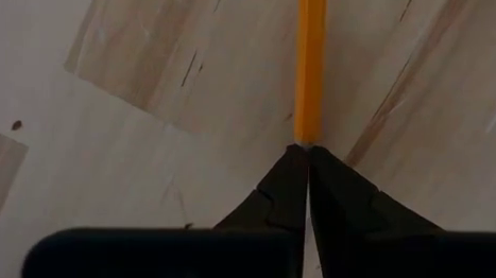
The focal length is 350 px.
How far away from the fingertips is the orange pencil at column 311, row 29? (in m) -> 0.04
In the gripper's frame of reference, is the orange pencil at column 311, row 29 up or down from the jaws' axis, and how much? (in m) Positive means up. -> 0.04
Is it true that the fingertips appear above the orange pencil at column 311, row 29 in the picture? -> no
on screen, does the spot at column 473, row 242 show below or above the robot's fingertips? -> below
